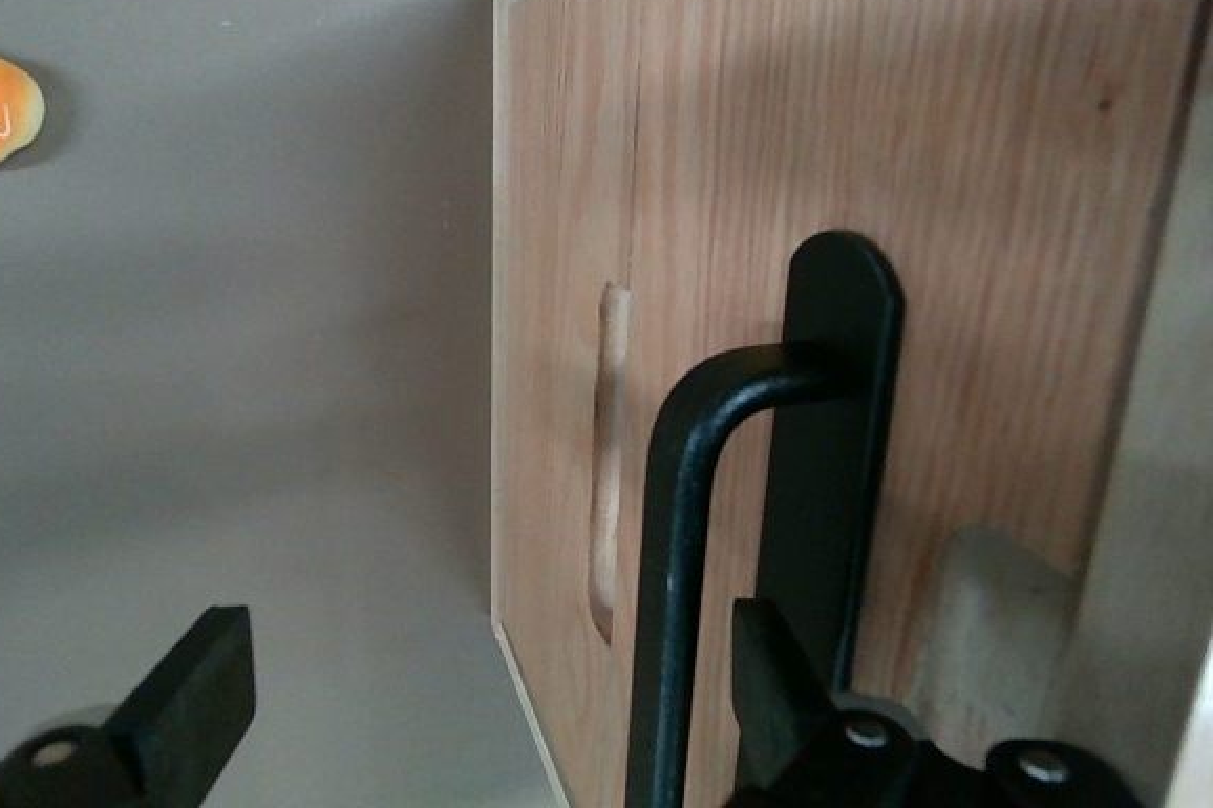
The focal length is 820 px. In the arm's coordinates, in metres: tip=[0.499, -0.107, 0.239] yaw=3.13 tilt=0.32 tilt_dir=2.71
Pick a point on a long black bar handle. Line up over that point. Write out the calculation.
Long black bar handle: at (664, 599)
Spot straight below the gripper: (372, 291)
Error right in the image ≈ 0.028 m
Error up in the image ≈ 0.004 m
Image right, in the arm's axes = (cos(yaw), sin(yaw)) = (cos(3.13), sin(3.13)) = (-1.000, 0.012)
Image up, in the arm's axes = (-sin(yaw), cos(yaw)) = (-0.012, -1.000)
Move = error right × image right + error up × image up = 0.028 × (-1.000, 0.012) + 0.004 × (-0.012, -1.000) = (-0.028, -0.004) m
Goal = tip + move = (0.499, -0.107) + (-0.028, -0.004) = (0.471, -0.111) m
Length of the move = √((-0.028)² + (-0.004)²) = 0.028 m
Lined up before moving (within 0.02 m)? 0.028 ≥ 0.02, so no
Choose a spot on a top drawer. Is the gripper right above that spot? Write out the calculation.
Top drawer: at (1004, 221)
Spot straight below the gripper: (372, 291)
Error right in the image ≈ 0.060 m
Error up in the image ≈ 0.078 m
Image right, in the arm's axes = (cos(yaw), sin(yaw)) = (cos(3.13), sin(3.13)) = (-1.000, 0.012)
Image up, in the arm's axes = (-sin(yaw), cos(yaw)) = (-0.012, -1.000)
Move = error right × image right + error up × image up = 0.060 × (-1.000, 0.012) + 0.078 × (-0.012, -1.000) = (-0.061, -0.077) m
Goal = tip + move = (0.499, -0.107) + (-0.061, -0.077) = (0.438, -0.184) m
Length of the move = √((-0.061)² + (-0.077)²) = 0.098 m
Lined up (within 0.02 m)? 0.098 ≥ 0.02, so no
